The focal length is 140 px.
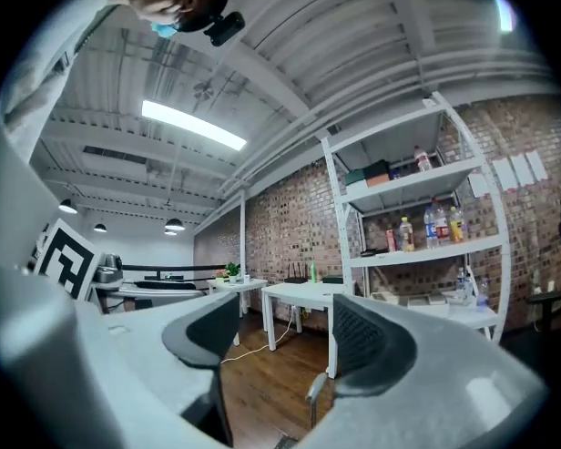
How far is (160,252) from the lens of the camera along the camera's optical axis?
4.411 m

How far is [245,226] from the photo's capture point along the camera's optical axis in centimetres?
283.9

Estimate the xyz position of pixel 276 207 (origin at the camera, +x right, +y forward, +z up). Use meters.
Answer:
(-0.068, 2.254, 0.286)

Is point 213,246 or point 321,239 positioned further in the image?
point 213,246

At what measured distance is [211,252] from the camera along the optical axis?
13.280 ft

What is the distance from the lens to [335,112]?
48.53 inches

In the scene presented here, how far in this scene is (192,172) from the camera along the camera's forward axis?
2614 millimetres

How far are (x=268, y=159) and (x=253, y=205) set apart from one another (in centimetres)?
100.7

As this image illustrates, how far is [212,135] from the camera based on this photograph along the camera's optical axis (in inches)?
49.66

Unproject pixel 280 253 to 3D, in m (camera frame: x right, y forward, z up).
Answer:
(-0.008, 2.054, -0.441)

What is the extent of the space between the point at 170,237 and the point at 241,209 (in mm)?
4289

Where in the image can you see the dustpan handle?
[313, 396]

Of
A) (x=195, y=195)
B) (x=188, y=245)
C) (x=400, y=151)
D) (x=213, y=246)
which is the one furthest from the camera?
(x=188, y=245)

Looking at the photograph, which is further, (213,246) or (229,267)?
(213,246)

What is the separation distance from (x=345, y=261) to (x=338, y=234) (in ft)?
2.423

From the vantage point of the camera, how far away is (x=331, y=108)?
1435 mm

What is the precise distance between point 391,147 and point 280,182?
166.3cm

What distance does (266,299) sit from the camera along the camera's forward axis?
132.7 cm
